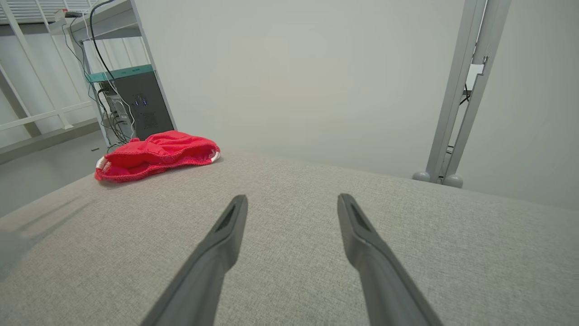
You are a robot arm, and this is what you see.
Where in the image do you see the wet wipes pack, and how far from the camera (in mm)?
Not in the image

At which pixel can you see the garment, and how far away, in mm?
(156, 153), 371 millimeters

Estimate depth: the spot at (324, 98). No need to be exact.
Approximately 610 millimeters

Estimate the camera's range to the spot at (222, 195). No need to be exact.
Approximately 302 millimeters

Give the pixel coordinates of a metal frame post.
(458, 90)

